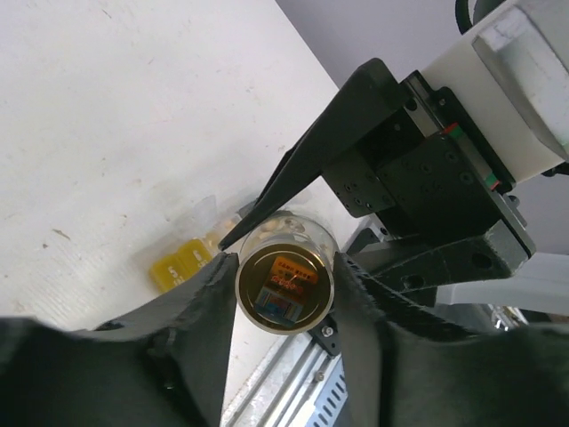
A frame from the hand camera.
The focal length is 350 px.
Prompt: Report the depth value at the surface at (230, 171).
A: 0.256 m
B: 0.435 m
C: 0.738 m
Response: B: 0.435 m

Prompt: Camera-to-surface at (153, 146) range?
A: 0.385 m
B: 0.573 m
Response: A: 0.385 m

Prompt: How distant is the surface at (230, 171) from the surface at (536, 228)?
A: 0.543 m
B: 0.324 m
Response: A: 0.543 m

Prompt: Depth-wise, how much farther is the surface at (131, 92) than the surface at (15, 293)?
A: 0.056 m
B: 0.107 m
Response: B: 0.107 m

Prompt: camera to the surface at (206, 136) distance pls
A: 0.303 m
B: 0.607 m
C: 0.429 m
D: 0.859 m
Response: C: 0.429 m

Prompt: Tell me the distance from the camera to the surface at (294, 403).
A: 0.399 m
B: 0.677 m
Response: A: 0.399 m

